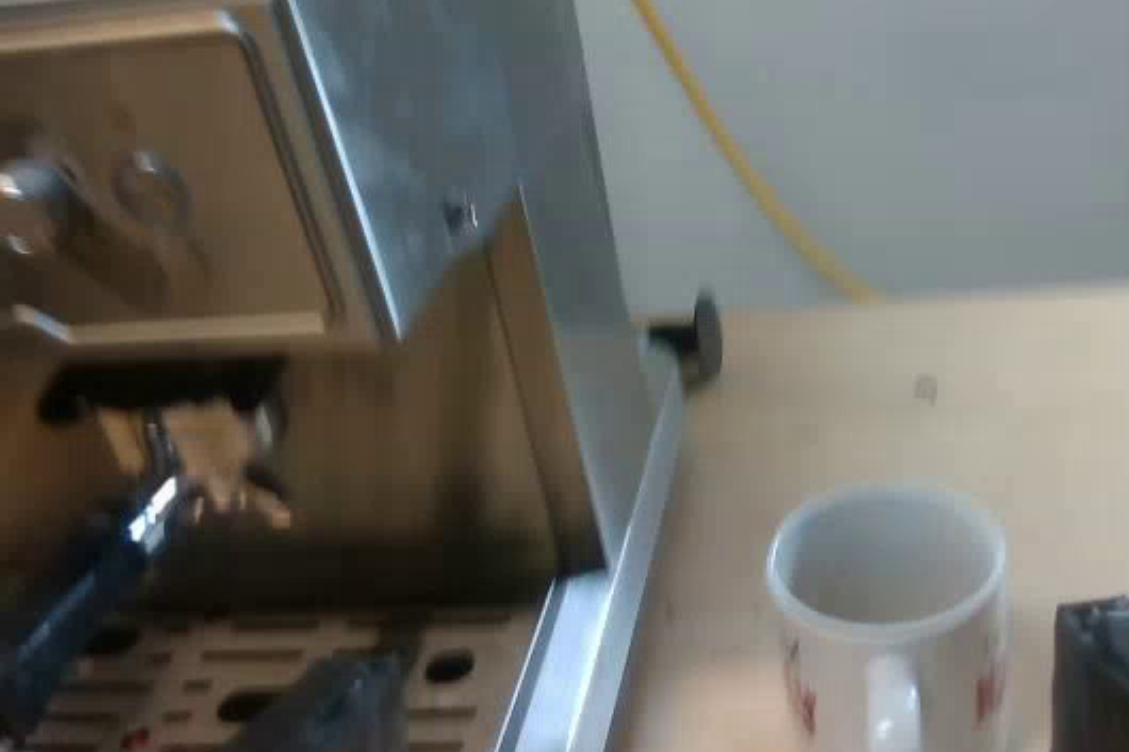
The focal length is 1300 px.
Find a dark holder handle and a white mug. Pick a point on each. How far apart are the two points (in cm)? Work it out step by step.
Dark holder handle: pixel (75, 620), depth ~ 38.0 cm
White mug: pixel (885, 599), depth ~ 50.2 cm
Offset across the image ~ 25.2 cm
Depth offset = 50.2 - 38.0 = 12.2 cm
Straight-line distance = sqrt(offset across the image**2 + depth offset**2) = sqrt(25.2**2 + 12.2**2) = 28.0 cm
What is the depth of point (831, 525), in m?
0.483
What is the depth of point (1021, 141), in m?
1.180
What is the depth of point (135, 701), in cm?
49.6
